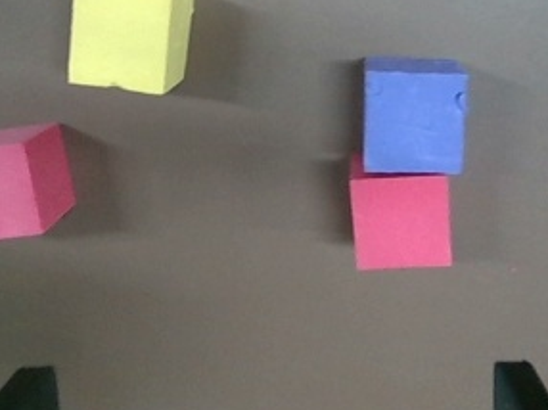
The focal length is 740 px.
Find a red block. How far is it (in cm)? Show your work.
Location: (401, 209)
Endpoints: (354, 212), (450, 208)
Size in the image = √((450 − 354)² + (212 − 208)²) = 96 px
Actual size ≈ 5.8 cm
Depth = focal length × actual size ÷ size in the image = 740 × 5.8 ÷ 96 = 44.7 cm
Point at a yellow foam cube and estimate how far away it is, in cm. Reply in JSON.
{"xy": [127, 23], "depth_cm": 43.4}
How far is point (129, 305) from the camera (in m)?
0.533
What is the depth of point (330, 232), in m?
0.515
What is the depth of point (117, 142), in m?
0.511
